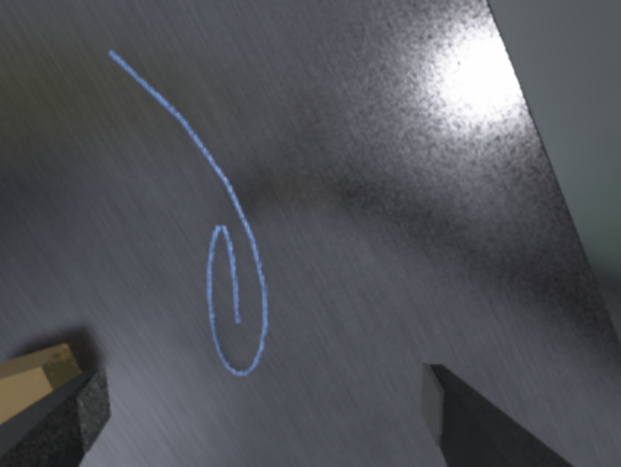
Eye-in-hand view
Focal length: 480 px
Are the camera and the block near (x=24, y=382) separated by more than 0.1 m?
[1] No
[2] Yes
[2] Yes

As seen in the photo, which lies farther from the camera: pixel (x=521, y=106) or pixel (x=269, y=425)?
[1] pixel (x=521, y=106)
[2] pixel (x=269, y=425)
[2] pixel (x=269, y=425)

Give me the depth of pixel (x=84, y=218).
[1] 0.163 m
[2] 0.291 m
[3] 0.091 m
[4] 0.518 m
[2] 0.291 m

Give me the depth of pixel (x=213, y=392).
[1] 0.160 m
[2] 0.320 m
[2] 0.320 m

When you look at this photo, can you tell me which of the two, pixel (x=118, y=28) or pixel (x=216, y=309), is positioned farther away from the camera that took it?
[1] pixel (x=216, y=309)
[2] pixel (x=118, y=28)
[1] pixel (x=216, y=309)

